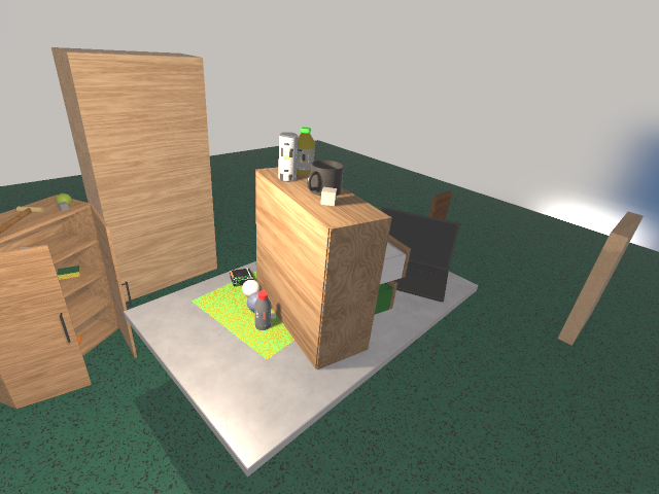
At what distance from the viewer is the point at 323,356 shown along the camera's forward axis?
1.058 m

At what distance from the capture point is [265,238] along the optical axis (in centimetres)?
122.1

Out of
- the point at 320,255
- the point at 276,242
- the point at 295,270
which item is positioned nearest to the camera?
the point at 320,255

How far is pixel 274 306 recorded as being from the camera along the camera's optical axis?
4.159 feet

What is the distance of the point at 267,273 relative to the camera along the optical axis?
1.267 meters

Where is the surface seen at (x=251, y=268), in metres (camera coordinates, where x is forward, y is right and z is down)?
(1.503, -0.310, 0.084)

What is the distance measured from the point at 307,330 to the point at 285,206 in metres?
0.356

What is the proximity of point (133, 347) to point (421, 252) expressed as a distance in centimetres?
173.1

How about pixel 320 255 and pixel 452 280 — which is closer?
pixel 320 255

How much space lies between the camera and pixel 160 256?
8.911 ft

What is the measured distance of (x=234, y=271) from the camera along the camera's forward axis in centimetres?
142.2

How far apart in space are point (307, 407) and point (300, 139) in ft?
2.469

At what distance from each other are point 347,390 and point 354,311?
0.701 feet

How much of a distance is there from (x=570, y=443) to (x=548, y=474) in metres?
0.278

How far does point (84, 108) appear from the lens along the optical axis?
2.042m

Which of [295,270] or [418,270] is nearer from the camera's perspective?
[295,270]

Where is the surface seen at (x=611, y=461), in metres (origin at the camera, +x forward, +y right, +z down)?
(1.911, 1.427, 1.088)

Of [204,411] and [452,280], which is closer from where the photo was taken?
[204,411]

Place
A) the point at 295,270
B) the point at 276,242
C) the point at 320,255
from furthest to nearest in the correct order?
1. the point at 276,242
2. the point at 295,270
3. the point at 320,255

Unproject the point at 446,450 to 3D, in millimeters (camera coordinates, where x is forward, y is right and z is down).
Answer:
(1888, 585, 1018)

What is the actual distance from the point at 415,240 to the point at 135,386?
1.692 m

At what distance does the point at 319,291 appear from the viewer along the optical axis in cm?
95.6

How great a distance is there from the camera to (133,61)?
2.116m
